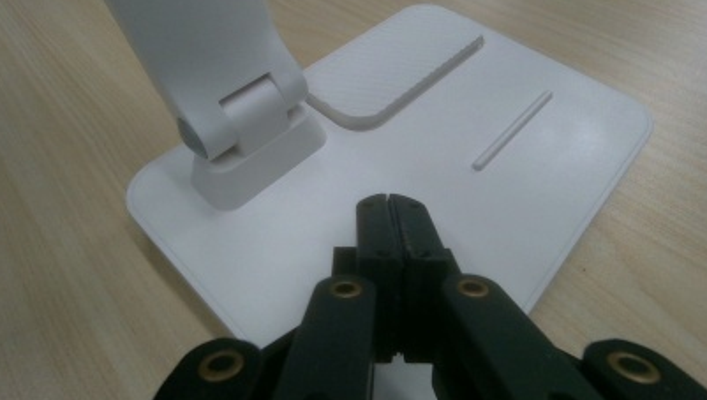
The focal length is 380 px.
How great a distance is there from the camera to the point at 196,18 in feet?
0.309

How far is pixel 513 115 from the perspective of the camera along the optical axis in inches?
5.81

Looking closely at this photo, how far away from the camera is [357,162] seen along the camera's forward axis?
0.433 feet

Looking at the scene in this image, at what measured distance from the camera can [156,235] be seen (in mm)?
115

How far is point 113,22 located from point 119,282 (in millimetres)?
176

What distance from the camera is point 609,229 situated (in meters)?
0.135

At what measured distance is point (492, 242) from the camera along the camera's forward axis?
4.59 inches

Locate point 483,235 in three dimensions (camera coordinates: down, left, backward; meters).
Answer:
(0.011, -0.040, -0.118)

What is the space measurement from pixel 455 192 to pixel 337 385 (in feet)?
0.295

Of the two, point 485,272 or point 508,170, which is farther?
point 508,170

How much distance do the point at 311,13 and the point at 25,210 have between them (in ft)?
0.566

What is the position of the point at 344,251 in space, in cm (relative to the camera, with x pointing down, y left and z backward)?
(1.1, 0.2, -8.6)

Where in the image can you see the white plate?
(543,168)

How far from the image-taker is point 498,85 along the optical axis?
157 mm

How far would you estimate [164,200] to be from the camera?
122mm

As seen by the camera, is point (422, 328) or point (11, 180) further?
point (11, 180)

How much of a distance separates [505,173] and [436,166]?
0.024 m

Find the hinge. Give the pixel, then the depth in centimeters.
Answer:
[244, 124], 10.8 centimeters

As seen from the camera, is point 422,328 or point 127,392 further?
point 127,392
